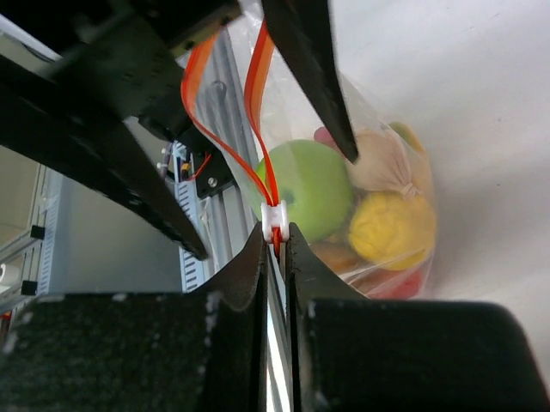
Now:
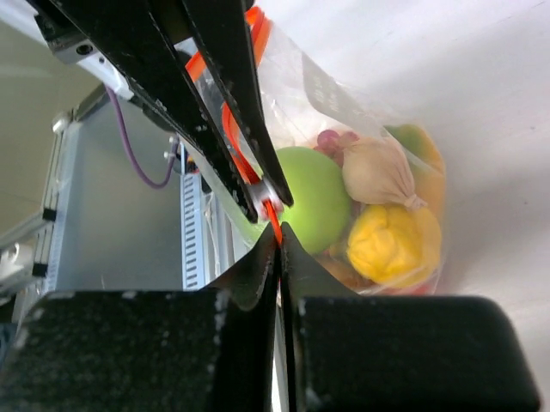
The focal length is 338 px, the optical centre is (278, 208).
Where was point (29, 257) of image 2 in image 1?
[16, 276]
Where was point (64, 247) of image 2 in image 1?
[55, 264]
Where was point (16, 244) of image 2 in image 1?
[2, 264]
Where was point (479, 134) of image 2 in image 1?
[458, 127]
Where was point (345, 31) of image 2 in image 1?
hidden
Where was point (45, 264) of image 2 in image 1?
[35, 282]
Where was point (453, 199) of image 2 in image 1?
[439, 187]
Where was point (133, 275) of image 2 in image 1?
[130, 284]
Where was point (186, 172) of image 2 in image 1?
[180, 181]
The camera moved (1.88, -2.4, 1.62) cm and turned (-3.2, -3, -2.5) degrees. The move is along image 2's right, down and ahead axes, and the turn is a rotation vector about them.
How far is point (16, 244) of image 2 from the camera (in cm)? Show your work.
In image 1: (2, 264)
Lens distortion: small
Without the rotation = (2, 264) rotated by (3.2, 3, 2.5) degrees = (30, 232)
Parallax in x = 30 − 16 = 14 px
Pixels from centre = 30 − 278 = -248 px
Depth = (focal length × move right − pixels from centre × move ahead) / parallax = (338 × 1.88 − (-248) × 1.62) / 14 = (635.44 − (-401.76)) / 14 = 1037.2 / 14 = 74.1 cm
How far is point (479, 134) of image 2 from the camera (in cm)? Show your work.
In image 1: (458, 127)
Lens distortion: small
Without the rotation = (458, 127) rotated by (3.2, 3, 2.5) degrees = (488, 113)
Parallax in y = 113 − 134 = -21 px
Pixels from centre = 113 − 208 = -95 px
Depth = (focal length × move down − pixels from centre × move ahead) / parallax = (338 × (-2.4) − (-95) × 1.62) / (-21) = (-811.2 − (-153.9)) / (-21) = -657.3 / (-21) = 31.3 cm
